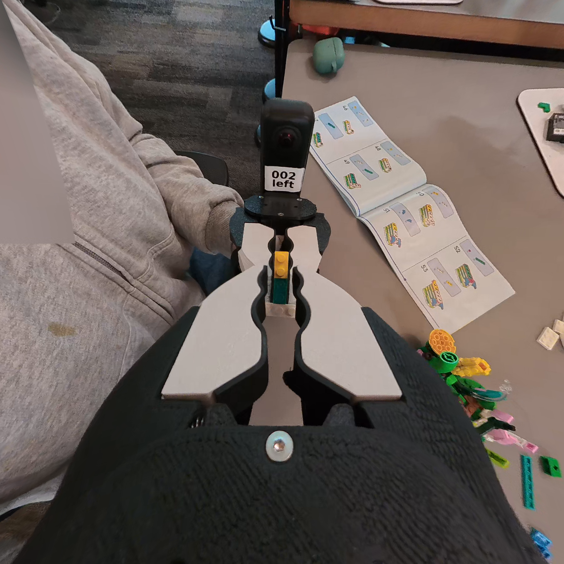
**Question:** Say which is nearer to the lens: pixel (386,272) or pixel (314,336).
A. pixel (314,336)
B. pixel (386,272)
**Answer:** A

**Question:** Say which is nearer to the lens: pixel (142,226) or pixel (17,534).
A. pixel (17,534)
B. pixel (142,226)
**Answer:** B

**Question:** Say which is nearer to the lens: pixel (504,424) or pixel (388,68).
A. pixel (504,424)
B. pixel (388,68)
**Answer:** A

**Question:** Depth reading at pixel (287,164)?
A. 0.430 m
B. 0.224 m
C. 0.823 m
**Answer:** B

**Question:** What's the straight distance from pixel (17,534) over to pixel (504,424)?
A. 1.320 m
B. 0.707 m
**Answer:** A

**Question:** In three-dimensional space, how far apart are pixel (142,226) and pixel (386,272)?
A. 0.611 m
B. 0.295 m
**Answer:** B

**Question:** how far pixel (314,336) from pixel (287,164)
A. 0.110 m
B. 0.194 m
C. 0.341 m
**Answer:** B

